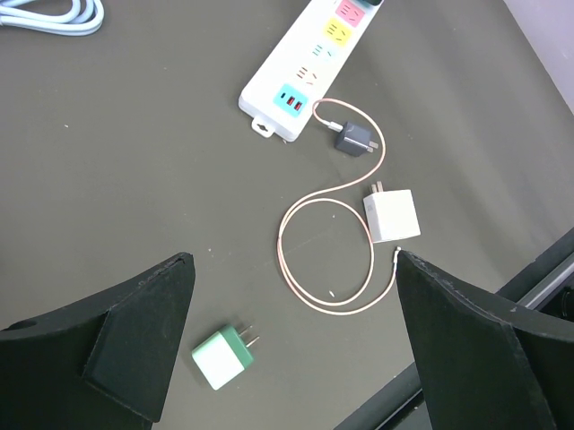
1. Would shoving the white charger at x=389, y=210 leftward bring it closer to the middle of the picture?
yes
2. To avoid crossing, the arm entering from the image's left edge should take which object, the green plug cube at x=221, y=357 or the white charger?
the green plug cube
